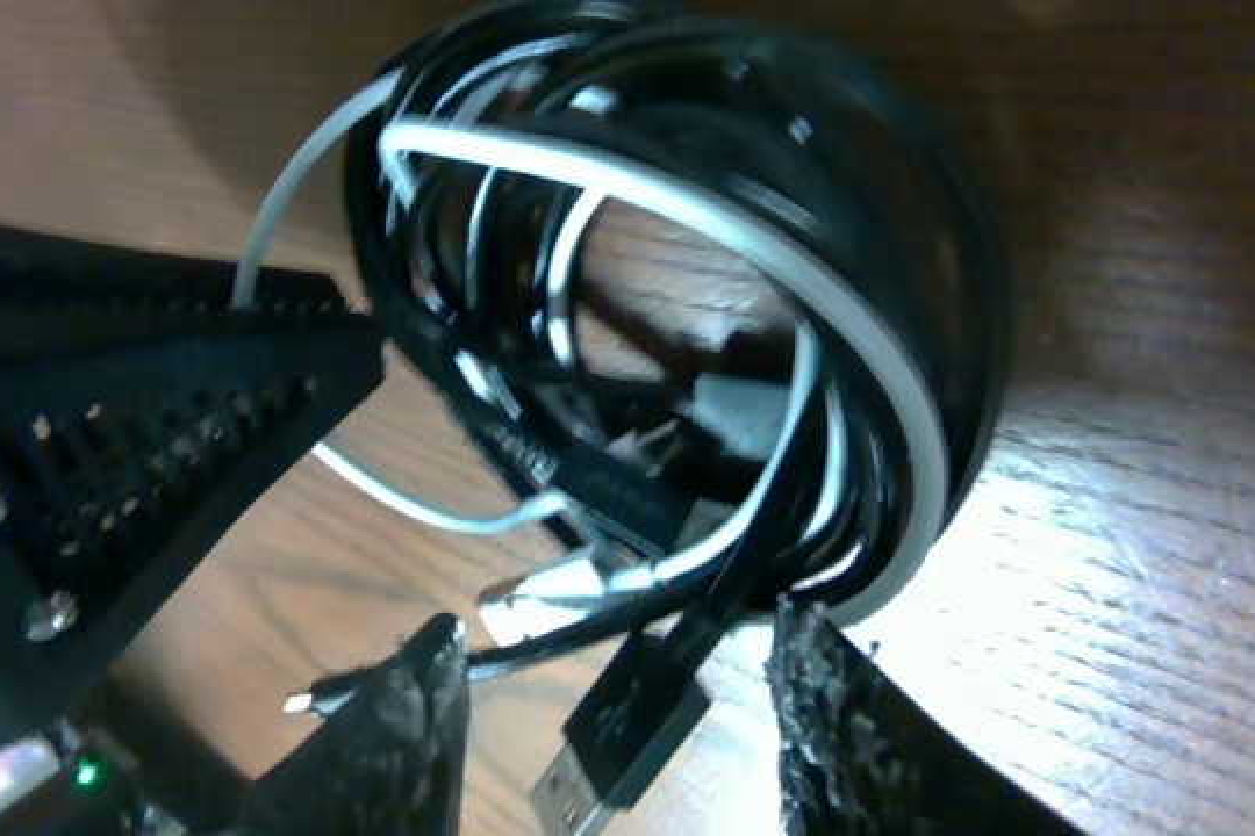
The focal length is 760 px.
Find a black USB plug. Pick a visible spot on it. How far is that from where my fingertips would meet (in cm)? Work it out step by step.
Where the fingertips would meet: pixel (600, 691), depth ≈ 9.5 cm
Black USB plug: pixel (637, 716), depth ≈ 8.5 cm
Forward = object depth - fingertip depth = 8.5 - 9.5 = -1.0 cm
Right of the fingertips ≈ 0.4 cm
Down from the fingertips ≈ -0.1 cm
Distance = √(forward² + right² + down²) = √((-1.0)² + 0.4² + (-0.1)²) = 1.1 cm
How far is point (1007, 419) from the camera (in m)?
0.100
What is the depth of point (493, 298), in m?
0.130
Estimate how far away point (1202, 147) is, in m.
0.078
